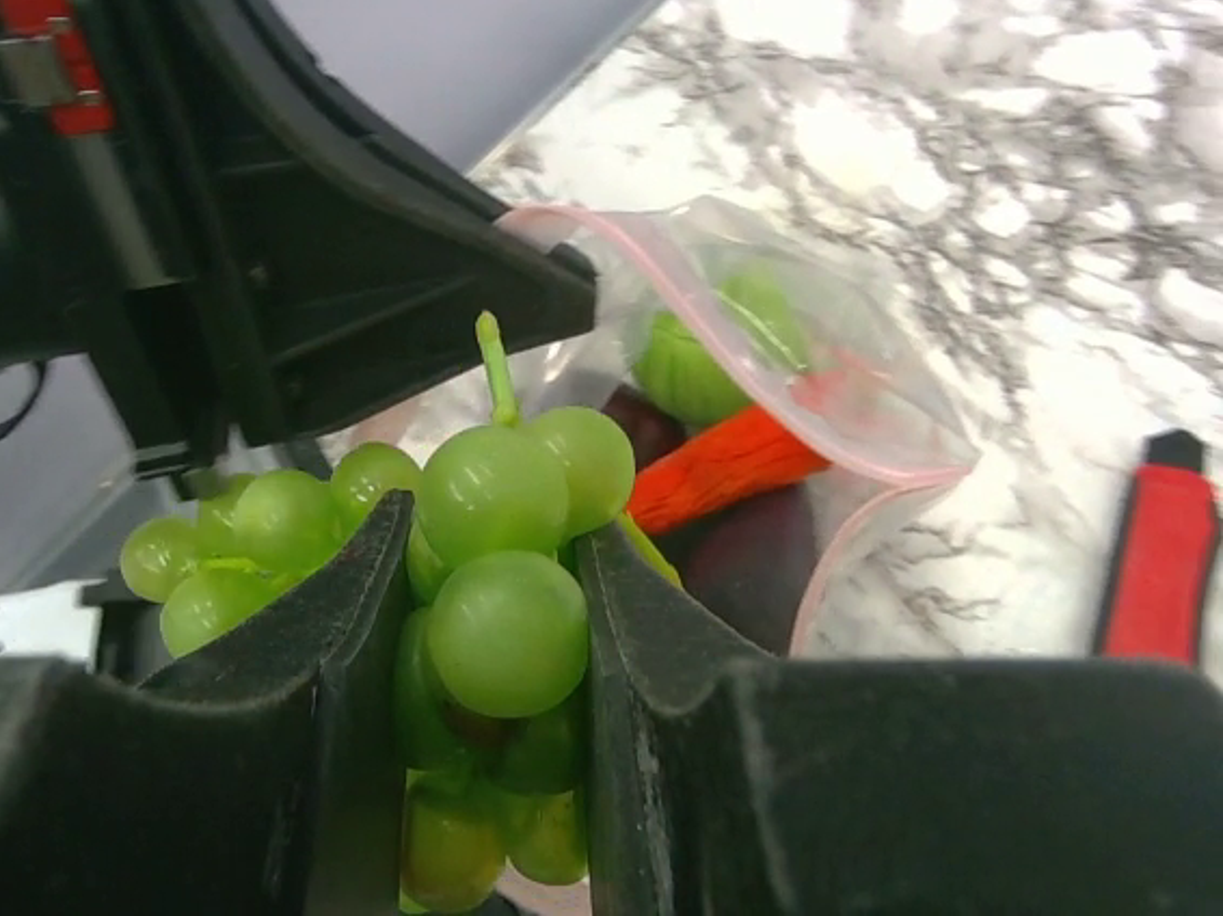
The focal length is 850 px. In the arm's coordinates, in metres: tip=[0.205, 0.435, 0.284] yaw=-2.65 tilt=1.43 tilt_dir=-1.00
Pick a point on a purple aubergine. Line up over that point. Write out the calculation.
Purple aubergine: pixel (755, 593)
Going straight down, the gripper lands at: (802, 738)
Error right in the image ≈ -0.005 m
Error up in the image ≈ 0.054 m
Image right, in the arm's axes = (cos(yaw), sin(yaw)) = (cos(-2.65), sin(-2.65)) = (-0.882, -0.472)
Image up, in the arm's axes = (-sin(yaw), cos(yaw)) = (0.472, -0.882)
Move = error right × image right + error up × image up = -0.005 × (-0.882, -0.472) + 0.054 × (0.472, -0.882) = (0.030, -0.045) m
Goal = tip + move = (0.205, 0.435) + (0.030, -0.045) = (0.235, 0.390) m
Distance to move = √(0.030² + (-0.045)²) = 0.054 m
Lined up before the move (within 0.02 m)? 0.054 ≥ 0.02, so no
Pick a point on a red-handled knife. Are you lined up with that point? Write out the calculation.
Red-handled knife: pixel (1167, 528)
Going straight down, the gripper lands at: (802, 738)
Error right in the image ≈ 0.147 m
Error up in the image ≈ 0.059 m
Image right, in the arm's axes = (cos(yaw), sin(yaw)) = (cos(-2.65), sin(-2.65)) = (-0.882, -0.472)
Image up, in the arm's axes = (-sin(yaw), cos(yaw)) = (0.472, -0.882)
Move = error right × image right + error up × image up = 0.147 × (-0.882, -0.472) + 0.059 × (0.472, -0.882) = (-0.102, -0.121) m
Goal = tip + move = (0.205, 0.435) + (-0.102, -0.121) = (0.103, 0.314) m
Distance to move = √((-0.102)² + (-0.121)²) = 0.158 m
Lined up (within 0.02 m)? 0.158 ≥ 0.02, so no
